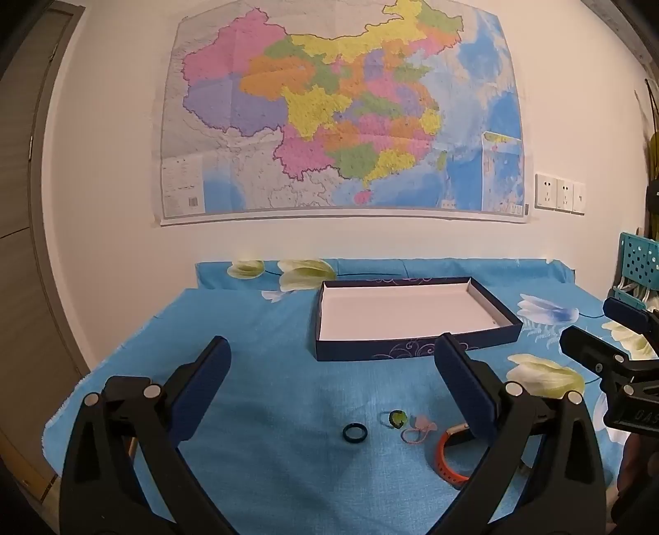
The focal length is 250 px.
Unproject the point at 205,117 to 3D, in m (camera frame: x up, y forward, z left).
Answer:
(0.339, 0.455, 0.288)

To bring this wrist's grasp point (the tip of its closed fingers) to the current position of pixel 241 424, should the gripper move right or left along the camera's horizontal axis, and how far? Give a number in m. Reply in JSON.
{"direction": "left", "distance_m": 0.085}

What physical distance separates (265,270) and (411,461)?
45.8 centimetres

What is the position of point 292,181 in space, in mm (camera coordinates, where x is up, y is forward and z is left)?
(173, 498, 81)

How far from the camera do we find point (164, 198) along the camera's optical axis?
1.697 ft

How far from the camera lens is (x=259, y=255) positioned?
54.9 centimetres

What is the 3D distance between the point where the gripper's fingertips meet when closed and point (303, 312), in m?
0.28

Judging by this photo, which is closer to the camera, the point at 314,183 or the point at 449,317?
the point at 449,317

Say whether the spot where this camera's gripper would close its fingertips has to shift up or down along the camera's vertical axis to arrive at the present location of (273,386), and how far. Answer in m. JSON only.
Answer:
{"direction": "down", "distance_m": 0.097}

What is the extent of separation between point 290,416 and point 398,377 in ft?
0.42

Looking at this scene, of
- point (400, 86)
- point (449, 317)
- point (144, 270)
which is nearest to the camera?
point (449, 317)

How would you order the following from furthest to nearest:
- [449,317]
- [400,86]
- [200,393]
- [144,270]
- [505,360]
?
[144,270] → [400,86] → [449,317] → [505,360] → [200,393]

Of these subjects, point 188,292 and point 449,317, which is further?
point 188,292

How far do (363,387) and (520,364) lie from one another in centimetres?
21.0

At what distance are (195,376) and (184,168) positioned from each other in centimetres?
58.0

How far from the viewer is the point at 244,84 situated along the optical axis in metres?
0.43

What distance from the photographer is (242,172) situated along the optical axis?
0.50m

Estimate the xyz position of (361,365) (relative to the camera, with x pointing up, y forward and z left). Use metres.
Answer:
(-0.119, 0.285, -0.036)

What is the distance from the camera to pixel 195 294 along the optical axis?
46.4 centimetres

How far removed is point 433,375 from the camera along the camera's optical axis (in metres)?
0.26

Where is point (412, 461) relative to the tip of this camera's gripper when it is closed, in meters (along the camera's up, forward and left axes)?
(-0.128, 0.025, -0.067)

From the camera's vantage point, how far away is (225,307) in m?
0.42

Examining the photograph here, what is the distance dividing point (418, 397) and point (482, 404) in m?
0.20

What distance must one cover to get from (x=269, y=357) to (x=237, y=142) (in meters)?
0.44

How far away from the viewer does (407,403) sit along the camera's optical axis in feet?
0.73

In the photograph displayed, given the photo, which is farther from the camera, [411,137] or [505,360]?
[411,137]

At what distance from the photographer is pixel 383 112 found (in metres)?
0.44
